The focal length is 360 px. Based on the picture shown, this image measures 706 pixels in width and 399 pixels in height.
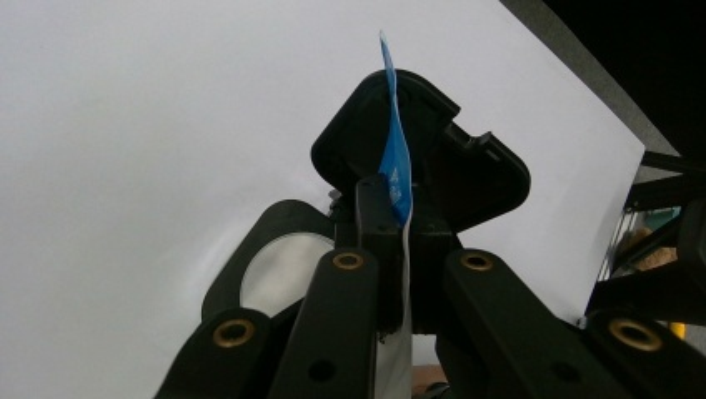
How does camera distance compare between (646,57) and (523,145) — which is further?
(646,57)

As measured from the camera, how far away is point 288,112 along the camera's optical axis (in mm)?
267

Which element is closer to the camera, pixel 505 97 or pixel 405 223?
pixel 405 223

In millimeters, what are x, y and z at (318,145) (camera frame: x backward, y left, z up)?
(-154, 15, 23)

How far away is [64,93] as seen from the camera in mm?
218

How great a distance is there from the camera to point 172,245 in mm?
224

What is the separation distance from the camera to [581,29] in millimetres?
1334

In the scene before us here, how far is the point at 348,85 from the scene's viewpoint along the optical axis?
28.8 cm

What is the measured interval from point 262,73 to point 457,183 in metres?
0.187

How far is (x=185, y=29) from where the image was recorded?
25.0 cm

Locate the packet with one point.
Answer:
(397, 158)

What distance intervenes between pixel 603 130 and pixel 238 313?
44.7cm

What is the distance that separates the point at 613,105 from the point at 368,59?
1514mm

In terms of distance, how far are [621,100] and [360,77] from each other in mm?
1575

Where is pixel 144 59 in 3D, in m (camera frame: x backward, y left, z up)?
(-0.237, 0.138, 0.093)

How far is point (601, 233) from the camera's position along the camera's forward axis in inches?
14.17

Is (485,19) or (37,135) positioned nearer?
(37,135)

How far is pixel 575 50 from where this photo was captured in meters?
1.380
